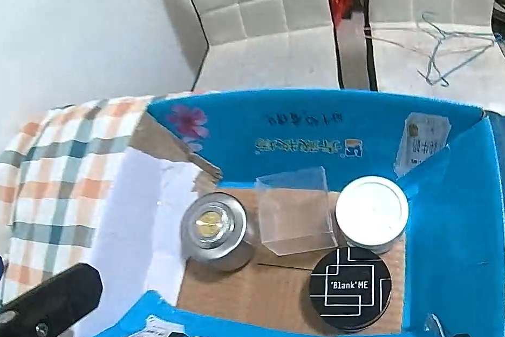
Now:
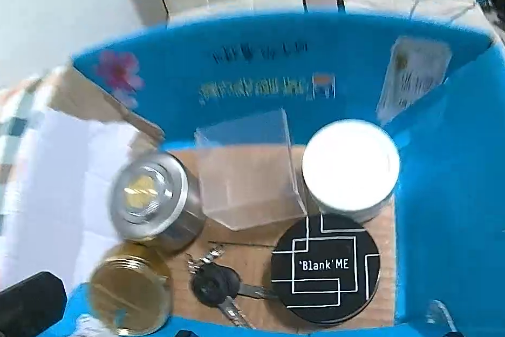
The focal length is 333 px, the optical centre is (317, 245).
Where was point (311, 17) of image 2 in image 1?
[345, 95]
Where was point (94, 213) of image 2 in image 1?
[162, 234]
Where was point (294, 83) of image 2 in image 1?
[331, 145]
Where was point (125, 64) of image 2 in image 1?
[195, 117]
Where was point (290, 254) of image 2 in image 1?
[324, 276]
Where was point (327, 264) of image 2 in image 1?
[351, 285]
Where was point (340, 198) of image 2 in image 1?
[362, 236]
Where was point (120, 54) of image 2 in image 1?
[191, 109]
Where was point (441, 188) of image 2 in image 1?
[439, 229]
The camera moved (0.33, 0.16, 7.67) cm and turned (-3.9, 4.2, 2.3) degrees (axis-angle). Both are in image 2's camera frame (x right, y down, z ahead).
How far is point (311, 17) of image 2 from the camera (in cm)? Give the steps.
Match in image 1: (345, 95)
Lens distortion: too large to triangulate
Depth ≈ 17.7 cm
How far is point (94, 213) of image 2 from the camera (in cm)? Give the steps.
Match in image 1: (162, 234)
Lens distortion: too large to triangulate
Depth ≈ 24.6 cm
